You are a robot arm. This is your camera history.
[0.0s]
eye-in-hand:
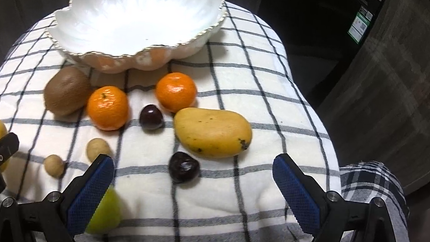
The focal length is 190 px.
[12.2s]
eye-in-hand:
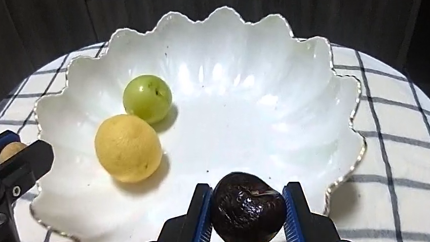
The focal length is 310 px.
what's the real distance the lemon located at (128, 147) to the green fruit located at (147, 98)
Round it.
6 cm
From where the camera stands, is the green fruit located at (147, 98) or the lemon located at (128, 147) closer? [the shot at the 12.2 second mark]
the lemon
